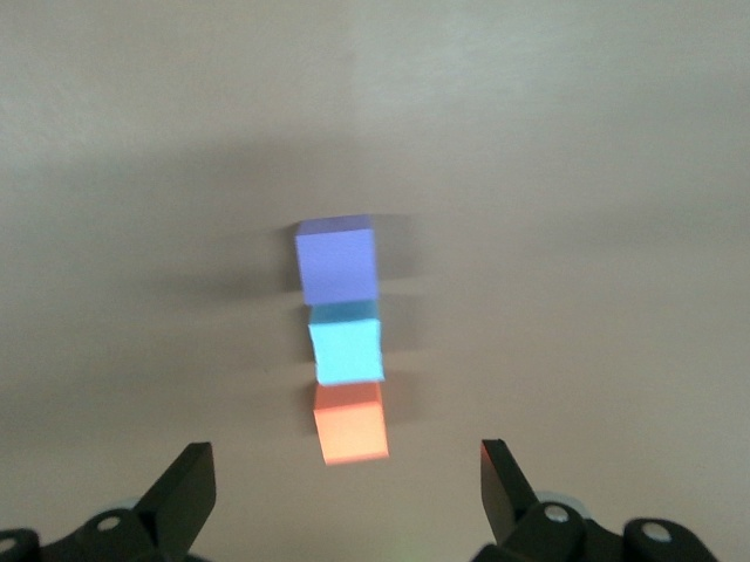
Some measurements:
From the image, the width of the blue block located at 336,245 is estimated at 6.1 cm.
The 3D distance between the blue block located at 336,245 and the orange block located at 349,420 comes to 17.5 cm.
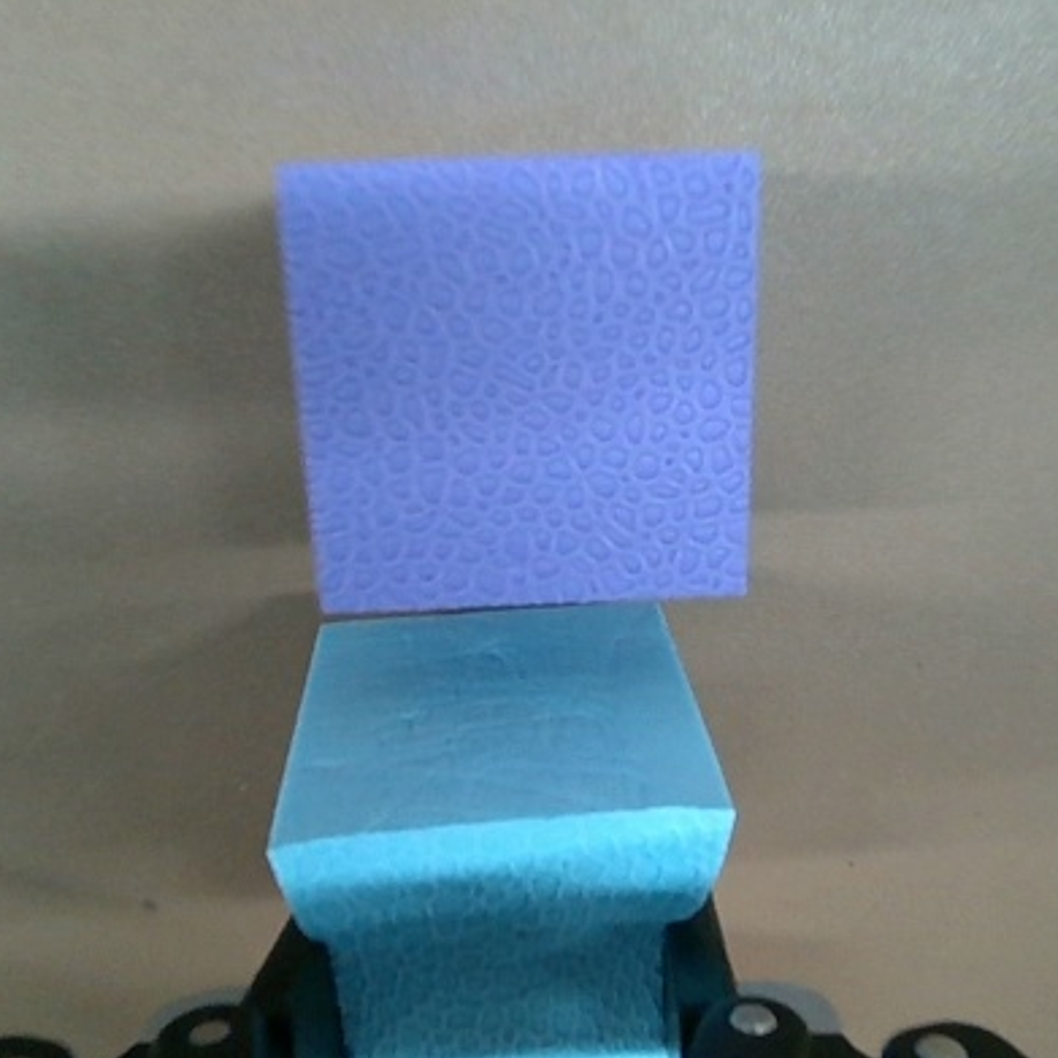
From the image, the width of the purple block located at 526,328 is estimated at 6.0 cm.
The 3D distance between the purple block located at 526,328 and the blue block located at 501,810 comes to 6.2 cm.
